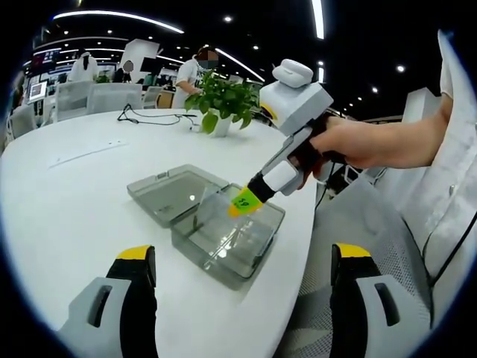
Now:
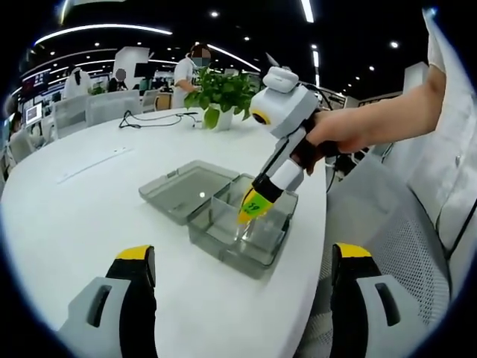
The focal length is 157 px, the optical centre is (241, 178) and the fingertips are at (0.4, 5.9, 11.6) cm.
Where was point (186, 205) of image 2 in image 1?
[172, 208]
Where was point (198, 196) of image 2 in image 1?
[188, 199]
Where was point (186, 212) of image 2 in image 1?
[171, 216]
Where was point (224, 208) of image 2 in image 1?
[210, 216]
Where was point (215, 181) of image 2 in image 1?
[204, 187]
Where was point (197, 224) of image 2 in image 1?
[180, 230]
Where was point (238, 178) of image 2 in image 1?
[226, 187]
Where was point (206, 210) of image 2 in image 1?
[192, 216]
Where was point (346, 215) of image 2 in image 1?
[332, 234]
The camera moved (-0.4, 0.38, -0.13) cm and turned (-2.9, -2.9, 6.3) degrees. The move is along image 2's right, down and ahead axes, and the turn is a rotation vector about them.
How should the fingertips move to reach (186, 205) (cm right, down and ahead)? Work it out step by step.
In image 1: (172, 208)
Lens distortion: small
With the camera's turn undone = (172, 208) rotated by (2.9, 2.9, -6.3) degrees = (185, 206)
Parallax in x = 185 - 186 = -1 px, too small to triangulate
Depth: about 22.5 cm
Right of the camera: about -8.3 cm
Down from the camera: about 4.1 cm
Offset = (right, down, depth) - fingertips = (-8.3, 4.1, 22.5) - (0.4, 5.9, 11.6) = (-8.7, -1.8, 10.9) cm
Would closing now pinch that exact spot? no
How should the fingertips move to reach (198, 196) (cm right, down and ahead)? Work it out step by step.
In image 1: (188, 199)
Lens distortion: small
With the camera's turn undone = (188, 199) rotated by (2.9, 2.9, -6.3) degrees = (199, 196)
Parallax in x = 199 - 198 = 1 px, too small to triangulate
Depth: about 25.1 cm
Right of the camera: about -7.1 cm
Down from the camera: about 3.0 cm
Offset = (right, down, depth) - fingertips = (-7.1, 3.0, 25.1) - (0.4, 5.9, 11.6) = (-7.5, -2.9, 13.5) cm
Would closing now pinch that exact spot? no
